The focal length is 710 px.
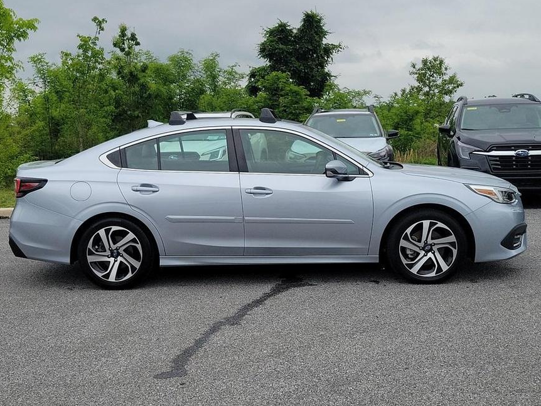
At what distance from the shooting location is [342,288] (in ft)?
21.9

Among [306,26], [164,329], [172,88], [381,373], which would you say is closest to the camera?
[381,373]

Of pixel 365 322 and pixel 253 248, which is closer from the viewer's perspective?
pixel 365 322

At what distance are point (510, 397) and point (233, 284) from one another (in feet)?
11.3

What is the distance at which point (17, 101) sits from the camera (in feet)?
65.6

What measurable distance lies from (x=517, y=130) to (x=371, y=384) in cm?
980

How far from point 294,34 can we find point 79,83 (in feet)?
93.3

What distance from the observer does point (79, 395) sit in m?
4.13

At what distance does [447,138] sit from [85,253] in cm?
914

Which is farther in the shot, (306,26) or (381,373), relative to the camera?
(306,26)

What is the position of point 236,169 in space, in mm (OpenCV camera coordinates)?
(-333, -330, 6895)

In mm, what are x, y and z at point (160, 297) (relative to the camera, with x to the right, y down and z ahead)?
(-1017, 869, 6536)

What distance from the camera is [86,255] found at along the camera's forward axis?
22.3ft

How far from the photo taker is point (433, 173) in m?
7.07

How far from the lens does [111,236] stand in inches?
268

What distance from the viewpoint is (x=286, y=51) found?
46.4 m

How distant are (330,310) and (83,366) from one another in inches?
84.0

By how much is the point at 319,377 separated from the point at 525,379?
1.23 m

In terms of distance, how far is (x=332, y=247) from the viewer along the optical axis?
267 inches

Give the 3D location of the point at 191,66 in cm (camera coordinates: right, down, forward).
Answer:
(-320, -550, 2861)

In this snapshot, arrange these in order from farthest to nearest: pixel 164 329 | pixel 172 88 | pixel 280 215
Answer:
pixel 172 88
pixel 280 215
pixel 164 329

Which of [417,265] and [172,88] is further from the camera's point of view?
[172,88]

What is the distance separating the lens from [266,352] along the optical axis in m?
4.85
